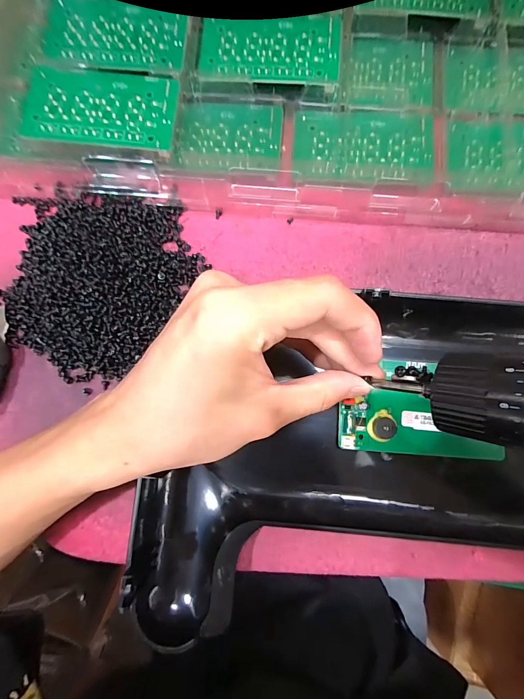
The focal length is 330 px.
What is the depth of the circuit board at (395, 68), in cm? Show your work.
Opposite edges: (349, 73), (433, 73)
Actual size ~ 6.6 cm
Apparent size = 433 - 349 = 84 px
Distance = focal length * actual size / apparent size = 330 * 6.6 / 84 = 25.9 cm
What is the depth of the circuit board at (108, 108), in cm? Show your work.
Opposite edges: (22, 102), (175, 116)
Actual size ~ 11.1 cm
Apparent size = sqrt((175 - 22)**2 + (116 - 102)**2) = 154 px
Distance = focal length * actual size / apparent size = 330 * 11.1 / 154 = 23.8 cm
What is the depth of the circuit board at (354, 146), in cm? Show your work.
Opposite edges: (293, 145), (433, 148)
Actual size ~ 10.8 cm
Apparent size = sqrt((433 - 293)**2 + (148 - 145)**2) = 140 px
Distance = focal length * actual size / apparent size = 330 * 10.8 / 140 = 25.5 cm
